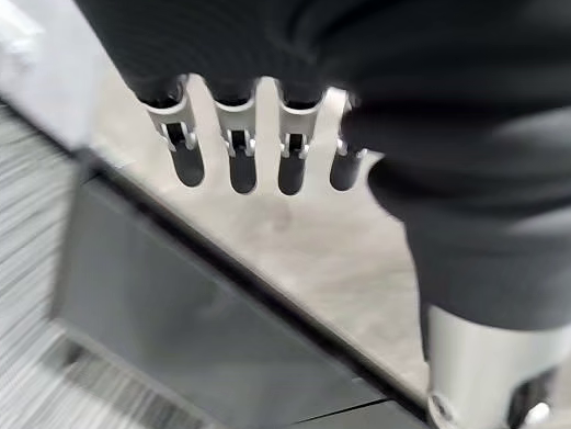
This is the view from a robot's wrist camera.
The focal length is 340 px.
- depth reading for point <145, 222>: 0.397 metres
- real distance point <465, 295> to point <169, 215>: 0.337 metres
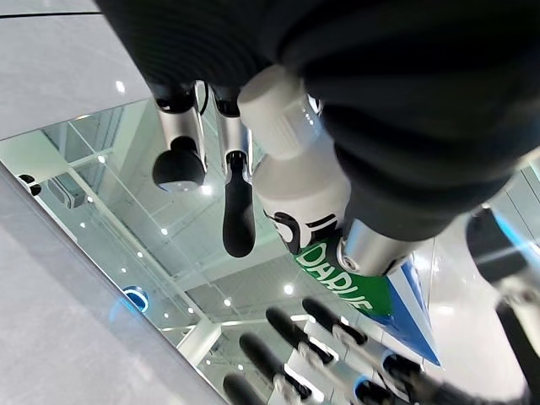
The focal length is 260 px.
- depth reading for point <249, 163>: 0.154 metres
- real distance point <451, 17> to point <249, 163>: 0.119 metres
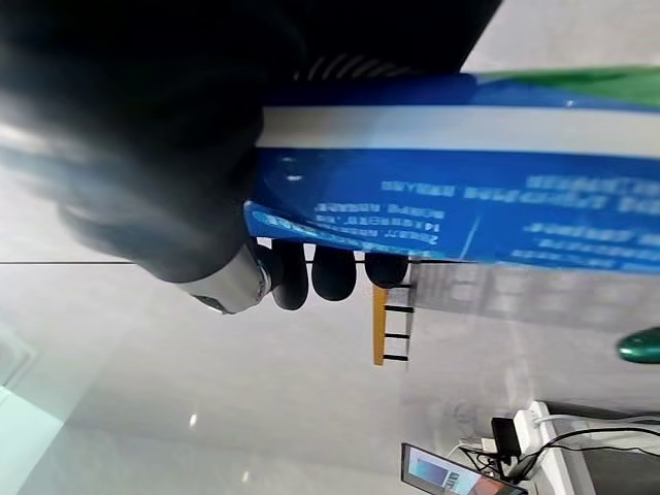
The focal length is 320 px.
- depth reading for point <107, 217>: 0.070 metres
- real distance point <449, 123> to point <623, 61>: 0.373 metres
